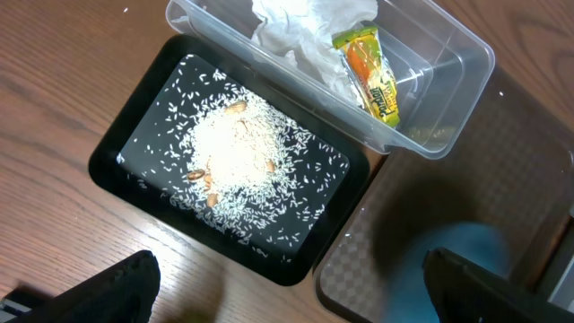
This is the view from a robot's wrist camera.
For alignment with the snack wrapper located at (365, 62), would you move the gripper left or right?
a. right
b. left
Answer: a.
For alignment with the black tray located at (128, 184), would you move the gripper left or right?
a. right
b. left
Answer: b.
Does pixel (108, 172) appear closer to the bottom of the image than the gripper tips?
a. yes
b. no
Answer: b.
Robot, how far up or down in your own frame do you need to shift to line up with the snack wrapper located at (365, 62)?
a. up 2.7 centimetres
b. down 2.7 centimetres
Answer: a.
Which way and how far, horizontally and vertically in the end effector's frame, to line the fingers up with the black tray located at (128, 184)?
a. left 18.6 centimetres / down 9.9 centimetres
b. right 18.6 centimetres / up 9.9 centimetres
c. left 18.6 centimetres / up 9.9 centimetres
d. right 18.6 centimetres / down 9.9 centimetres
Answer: a.
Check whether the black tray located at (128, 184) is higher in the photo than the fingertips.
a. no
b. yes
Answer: b.
